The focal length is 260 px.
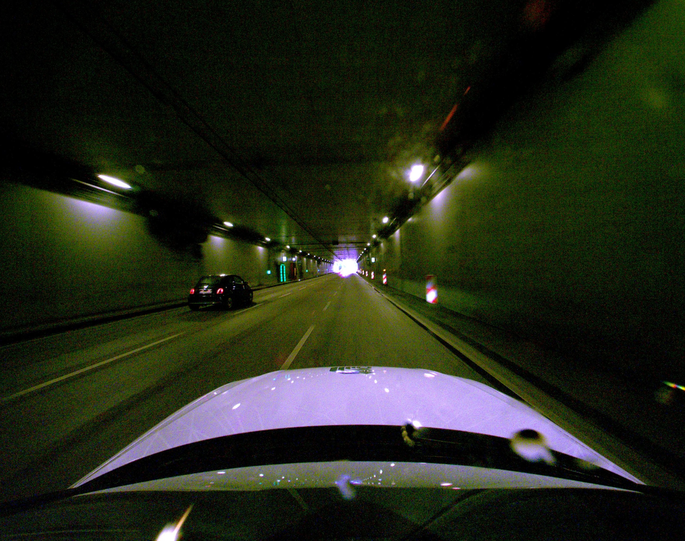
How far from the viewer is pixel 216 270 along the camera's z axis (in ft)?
57.3

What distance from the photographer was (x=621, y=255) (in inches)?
124

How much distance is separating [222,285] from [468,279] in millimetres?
9034

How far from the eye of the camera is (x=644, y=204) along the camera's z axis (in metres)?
2.89

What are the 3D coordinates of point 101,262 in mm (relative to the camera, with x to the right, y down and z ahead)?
(-9040, -225, 9427)

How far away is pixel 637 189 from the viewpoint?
2944 millimetres

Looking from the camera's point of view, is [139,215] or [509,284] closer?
[509,284]

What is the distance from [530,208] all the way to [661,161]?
1.96 m

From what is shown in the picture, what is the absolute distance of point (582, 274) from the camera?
3.71 meters

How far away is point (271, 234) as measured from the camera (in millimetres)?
24090

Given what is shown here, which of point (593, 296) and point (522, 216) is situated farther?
point (522, 216)

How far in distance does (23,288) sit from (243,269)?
14.6 meters

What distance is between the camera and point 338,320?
781cm

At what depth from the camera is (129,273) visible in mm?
10591

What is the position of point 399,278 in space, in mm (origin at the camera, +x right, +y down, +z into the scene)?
(3642, 642, 17837)

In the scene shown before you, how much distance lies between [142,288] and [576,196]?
47.7ft

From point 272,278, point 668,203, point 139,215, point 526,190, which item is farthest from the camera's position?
point 272,278

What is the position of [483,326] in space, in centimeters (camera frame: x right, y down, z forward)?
(318, 131, 598)

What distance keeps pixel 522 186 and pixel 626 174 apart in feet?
6.06

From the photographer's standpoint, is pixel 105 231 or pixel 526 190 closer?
pixel 526 190

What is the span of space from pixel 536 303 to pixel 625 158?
8.10 feet

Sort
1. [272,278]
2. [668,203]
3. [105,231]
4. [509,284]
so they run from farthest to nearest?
1. [272,278]
2. [105,231]
3. [509,284]
4. [668,203]

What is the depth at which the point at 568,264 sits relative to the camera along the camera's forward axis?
3.94 meters
